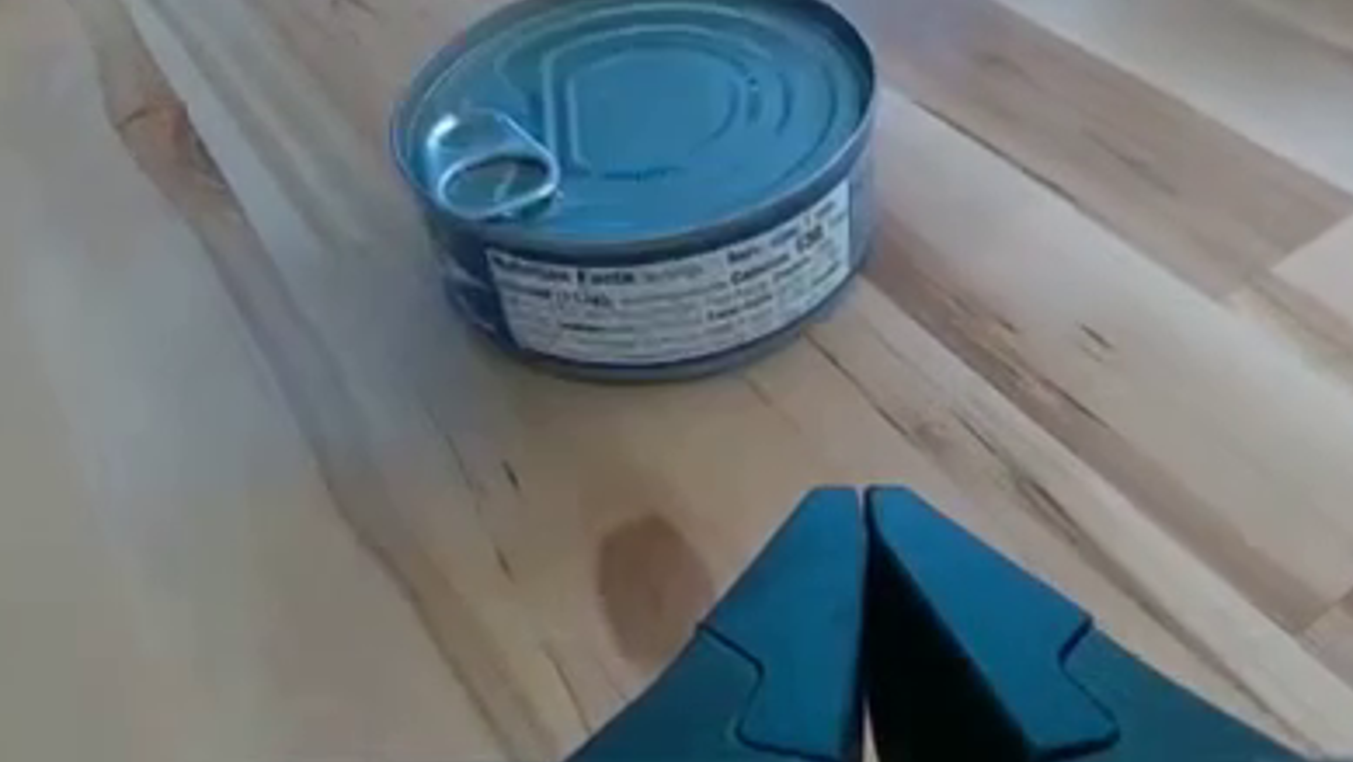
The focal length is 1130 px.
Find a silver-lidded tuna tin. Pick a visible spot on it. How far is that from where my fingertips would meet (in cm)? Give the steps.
Where the fingertips would meet: pixel (877, 537), depth ≈ 10.9 cm
Silver-lidded tuna tin: pixel (631, 123), depth ≈ 19.6 cm
Ahead = object depth - fingertip depth = 19.6 - 10.9 = 8.7 cm
Right of the fingertips ≈ -3.4 cm
Down from the fingertips ≈ -5.7 cm
Straight-line distance = √(ahead² + right² + down²) = √(8.7² + (-3.4)² + (-5.7)²) = 10.9 cm
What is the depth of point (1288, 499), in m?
0.169
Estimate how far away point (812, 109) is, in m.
0.195
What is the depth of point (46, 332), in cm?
21.6
